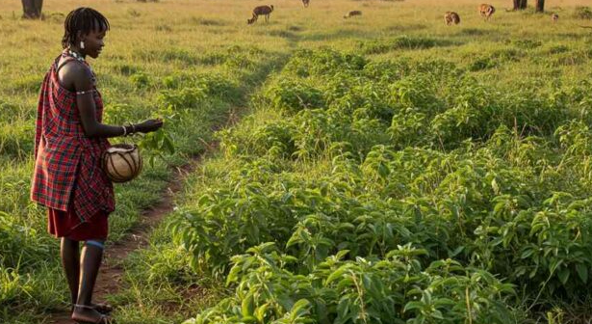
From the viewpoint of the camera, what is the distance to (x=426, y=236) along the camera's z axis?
13.8ft

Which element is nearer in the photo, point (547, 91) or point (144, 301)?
point (144, 301)

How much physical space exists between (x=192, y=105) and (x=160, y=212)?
12.9ft

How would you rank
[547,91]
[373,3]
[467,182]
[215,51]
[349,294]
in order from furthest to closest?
[373,3] > [215,51] > [547,91] > [467,182] > [349,294]

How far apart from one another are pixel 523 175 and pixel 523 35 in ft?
47.6

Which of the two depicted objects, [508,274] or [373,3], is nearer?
[508,274]

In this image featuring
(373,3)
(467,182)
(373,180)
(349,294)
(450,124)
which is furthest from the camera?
(373,3)

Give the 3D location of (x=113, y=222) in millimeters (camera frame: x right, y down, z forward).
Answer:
(-1610, 529, 5645)

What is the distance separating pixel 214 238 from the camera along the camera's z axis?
13.7ft

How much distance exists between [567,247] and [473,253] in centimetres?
62

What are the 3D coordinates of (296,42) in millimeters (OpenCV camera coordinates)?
(5, -3489, 18602)

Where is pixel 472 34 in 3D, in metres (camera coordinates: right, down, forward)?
(5.44, -3.94, 19.43)

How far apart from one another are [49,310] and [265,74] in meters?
9.52

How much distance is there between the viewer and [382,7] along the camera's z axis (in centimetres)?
3157

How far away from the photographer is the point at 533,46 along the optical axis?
15.8 meters

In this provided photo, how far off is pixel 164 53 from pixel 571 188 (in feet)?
36.6

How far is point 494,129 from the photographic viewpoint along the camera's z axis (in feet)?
25.9

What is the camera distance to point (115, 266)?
4.95 meters

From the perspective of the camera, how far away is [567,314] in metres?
3.93

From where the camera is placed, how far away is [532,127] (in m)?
8.06

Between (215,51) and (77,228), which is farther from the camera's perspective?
(215,51)

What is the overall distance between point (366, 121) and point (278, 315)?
4.84 metres

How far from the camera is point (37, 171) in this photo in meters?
3.90
